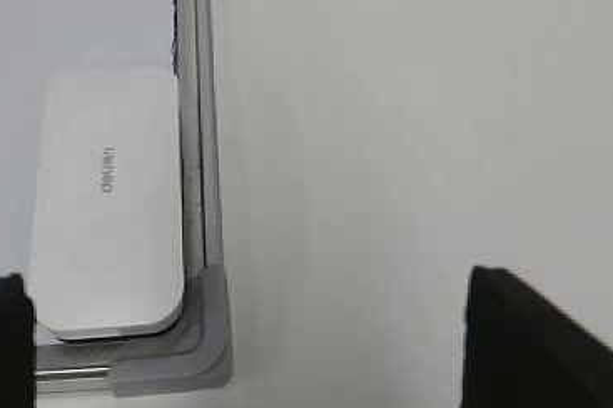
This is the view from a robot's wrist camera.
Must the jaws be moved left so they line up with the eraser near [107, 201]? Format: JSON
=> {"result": true}
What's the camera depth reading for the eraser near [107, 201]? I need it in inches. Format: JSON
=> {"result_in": 13.8}
